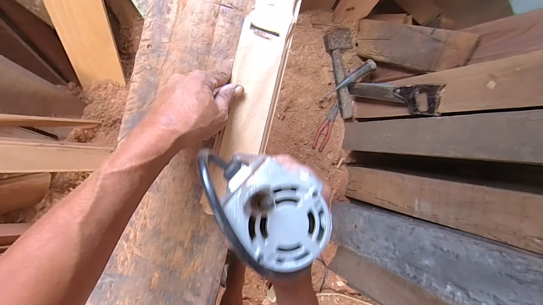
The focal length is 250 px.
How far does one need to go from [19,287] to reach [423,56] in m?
0.992

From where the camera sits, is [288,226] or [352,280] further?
[352,280]

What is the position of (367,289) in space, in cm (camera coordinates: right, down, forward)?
(32.4, 46.3, 85.8)

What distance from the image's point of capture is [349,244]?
2.890 ft

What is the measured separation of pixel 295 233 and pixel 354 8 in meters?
0.958

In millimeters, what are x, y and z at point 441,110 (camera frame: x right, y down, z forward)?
(475, -118, 709)

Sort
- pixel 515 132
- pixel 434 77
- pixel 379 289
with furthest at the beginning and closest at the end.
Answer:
pixel 379 289 > pixel 434 77 > pixel 515 132

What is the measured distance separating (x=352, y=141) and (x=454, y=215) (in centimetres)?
39.1

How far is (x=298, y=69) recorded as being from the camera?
3.147ft

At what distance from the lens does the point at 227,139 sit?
340 mm

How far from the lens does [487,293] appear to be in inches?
20.06

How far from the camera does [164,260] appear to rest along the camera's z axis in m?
0.363

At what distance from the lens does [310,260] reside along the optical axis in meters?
0.184

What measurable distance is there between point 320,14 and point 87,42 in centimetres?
73.2

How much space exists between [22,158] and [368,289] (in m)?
1.012

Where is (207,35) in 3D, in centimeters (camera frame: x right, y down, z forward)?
(-9.4, -17.0, 36.9)

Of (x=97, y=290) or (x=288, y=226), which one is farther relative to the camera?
(x=97, y=290)

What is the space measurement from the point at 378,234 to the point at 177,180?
0.653 m

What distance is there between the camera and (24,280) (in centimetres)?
18.2

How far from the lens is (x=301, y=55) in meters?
0.955

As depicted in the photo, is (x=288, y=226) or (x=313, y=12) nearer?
(x=288, y=226)

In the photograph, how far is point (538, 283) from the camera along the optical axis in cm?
44.9

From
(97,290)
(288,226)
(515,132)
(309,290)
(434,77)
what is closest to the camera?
(288,226)
